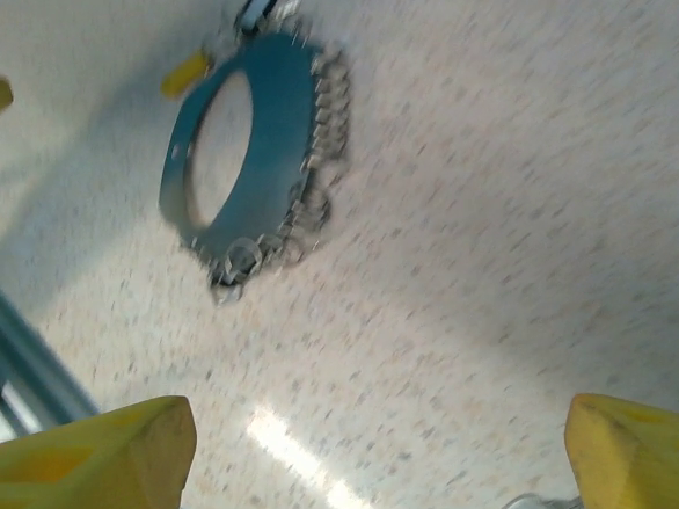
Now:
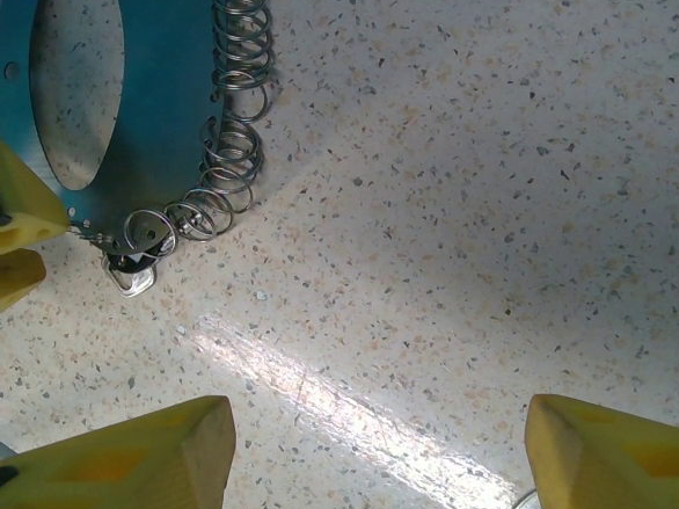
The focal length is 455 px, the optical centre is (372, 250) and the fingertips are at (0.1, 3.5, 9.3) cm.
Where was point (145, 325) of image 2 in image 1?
[227, 330]
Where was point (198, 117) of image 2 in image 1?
[290, 181]
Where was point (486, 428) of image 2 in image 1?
[479, 436]
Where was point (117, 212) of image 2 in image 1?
[224, 243]
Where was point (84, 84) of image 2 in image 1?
[219, 159]
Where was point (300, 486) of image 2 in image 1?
[322, 474]
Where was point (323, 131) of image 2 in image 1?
[376, 195]
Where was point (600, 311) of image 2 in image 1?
[578, 342]
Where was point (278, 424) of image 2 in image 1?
[312, 419]
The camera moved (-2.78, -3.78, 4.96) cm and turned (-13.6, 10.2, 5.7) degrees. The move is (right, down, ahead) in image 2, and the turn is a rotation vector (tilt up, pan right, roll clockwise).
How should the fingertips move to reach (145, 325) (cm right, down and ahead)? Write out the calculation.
Match in image 1: (227, 330)
Lens distortion: small
Corrected for the turn = (227, 330) rotated by (13.6, -10.2, -5.7) degrees = (139, 242)
Shift in y = 242 − 325 = -83 px
Pixels from centre = 242 − 250 = -8 px
Depth = (focal length × move down − pixels from centre × move ahead) / shift = (455 × (-3.78) − (-8) × 4.96) / (-83) = (-1719.9 − (-39.68)) / (-83) = -1680.22 / (-83) = 20.2 cm
Right of the camera = (x − centre x) × depth / focal length = (145 − 372) × 20.2 / 455 = -10.1 cm
Down from the camera = (y − centre y) × depth / focal length = (325 − 250) × 20.2 / 455 = 3.3 cm
From the fingertips = (right, down, depth) − fingertips = (-10.1, 3.3, 20.2) − (0.1, 3.5, 9.3) = (-10.2, -0.2, 10.9) cm
Between the fingers? no
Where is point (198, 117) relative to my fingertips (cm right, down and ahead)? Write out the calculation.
Match in image 1: (290, 181)
Lens distortion: small
Corrected for the turn = (290, 181) rotated by (13.6, -10.2, -5.7) degrees = (180, 71)
Shift in y = 71 − 117 = -46 px
Pixels from centre = 71 − 250 = -179 px
Depth = (focal length × move down − pixels from centre × move ahead) / shift = (455 × (-3.78) − (-179) × 4.96) / (-46) = (-1719.9 − (-887.84)) / (-46) = -832.06 / (-46) = 18.1 cm
Right of the camera = (x − centre x) × depth / focal length = (198 − 372) × 18.1 / 455 = -6.9 cm
Down from the camera = (y − centre y) × depth / focal length = (117 − 250) × 18.1 / 455 = -5.3 cm
From the fingertips = (right, down, depth) − fingertips = (-6.9, -5.3, 18.1) − (0.1, 3.5, 9.3) = (-7.0, -8.8, 8.8) cm
Between the fingers? no
